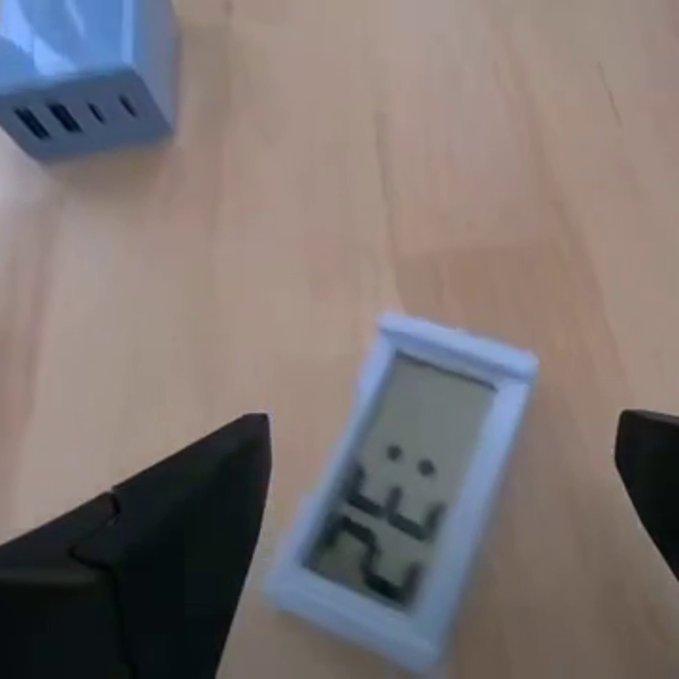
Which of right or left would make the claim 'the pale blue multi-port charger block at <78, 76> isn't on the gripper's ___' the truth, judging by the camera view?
right
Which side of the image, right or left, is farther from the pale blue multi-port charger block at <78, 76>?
right
